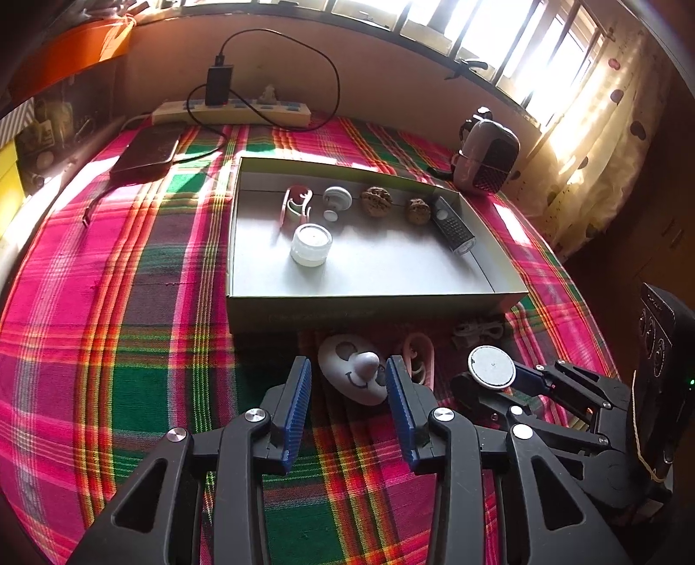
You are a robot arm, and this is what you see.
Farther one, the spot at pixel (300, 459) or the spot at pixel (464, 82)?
spot at pixel (464, 82)
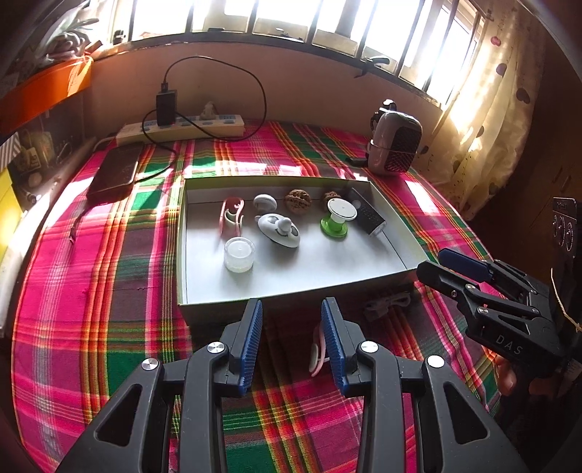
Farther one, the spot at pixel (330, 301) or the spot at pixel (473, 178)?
spot at pixel (473, 178)
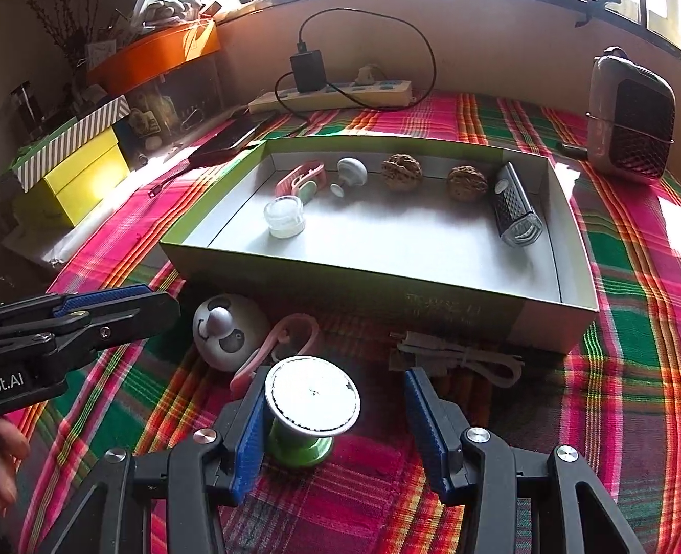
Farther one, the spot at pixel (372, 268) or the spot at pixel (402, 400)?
spot at pixel (372, 268)
